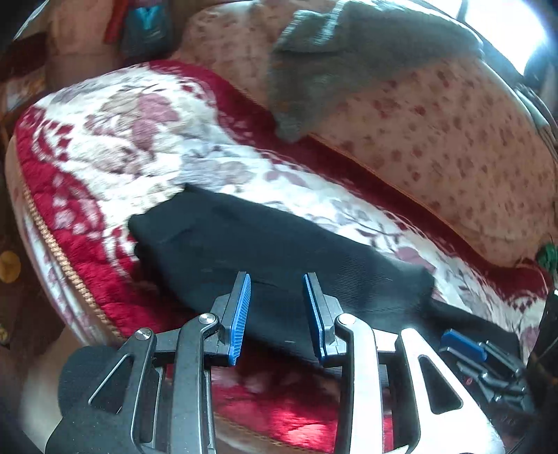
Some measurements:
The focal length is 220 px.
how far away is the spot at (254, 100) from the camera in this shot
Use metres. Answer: The camera is 0.458 m from the spot at (254, 100).
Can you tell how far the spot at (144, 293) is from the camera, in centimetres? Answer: About 16.9 cm.
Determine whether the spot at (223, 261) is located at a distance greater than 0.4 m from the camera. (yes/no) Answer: No.
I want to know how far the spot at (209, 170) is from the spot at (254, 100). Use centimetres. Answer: Straight line: 26.4 cm.
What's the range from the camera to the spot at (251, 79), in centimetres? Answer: That's 45.0 cm.
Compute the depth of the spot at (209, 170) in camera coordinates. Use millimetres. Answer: It's about 327 mm away.
